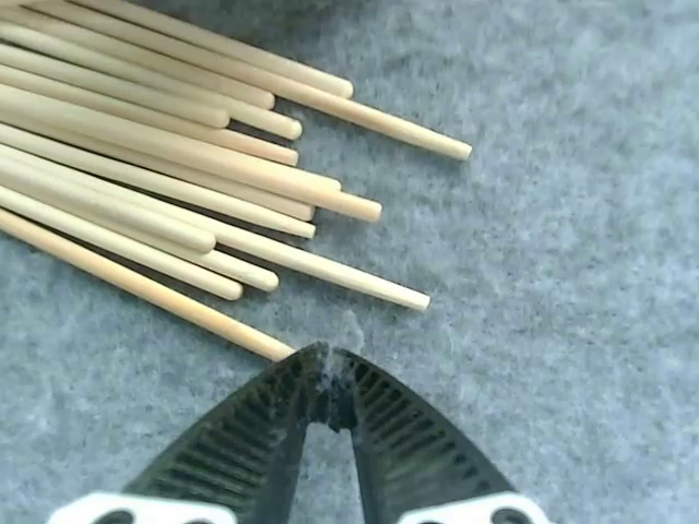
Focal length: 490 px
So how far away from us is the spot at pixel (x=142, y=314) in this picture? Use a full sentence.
The distance from the camera to the spot at pixel (x=142, y=314) is 0.141 meters.
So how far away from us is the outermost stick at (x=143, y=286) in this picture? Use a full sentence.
The distance from the camera to the outermost stick at (x=143, y=286) is 0.139 meters.
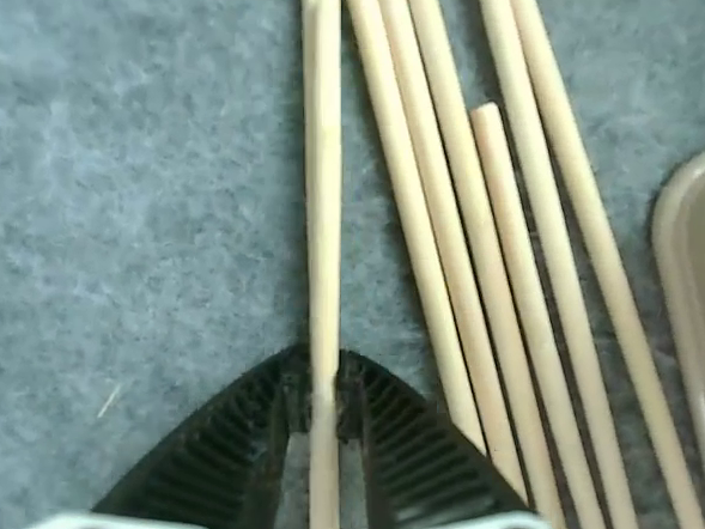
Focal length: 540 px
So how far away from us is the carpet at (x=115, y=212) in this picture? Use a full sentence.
The distance from the camera to the carpet at (x=115, y=212) is 0.111 meters.
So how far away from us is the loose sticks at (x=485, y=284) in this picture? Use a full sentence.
The distance from the camera to the loose sticks at (x=485, y=284) is 0.116 meters.
